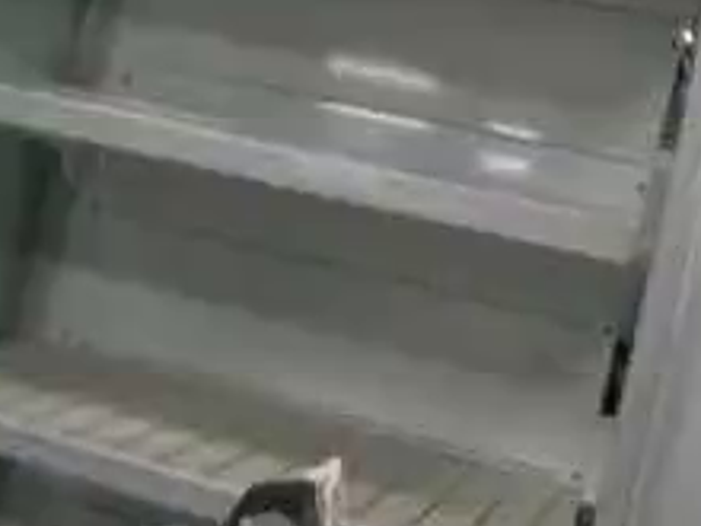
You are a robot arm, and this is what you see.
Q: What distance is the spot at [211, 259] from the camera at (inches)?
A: 62.2 in
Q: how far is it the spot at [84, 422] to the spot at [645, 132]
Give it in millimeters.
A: 790 mm
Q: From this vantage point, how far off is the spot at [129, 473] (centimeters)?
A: 120.3 cm
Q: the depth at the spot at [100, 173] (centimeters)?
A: 165.0 cm
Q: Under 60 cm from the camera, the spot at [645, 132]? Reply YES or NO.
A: NO
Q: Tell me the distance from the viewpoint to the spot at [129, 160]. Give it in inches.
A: 64.2 in
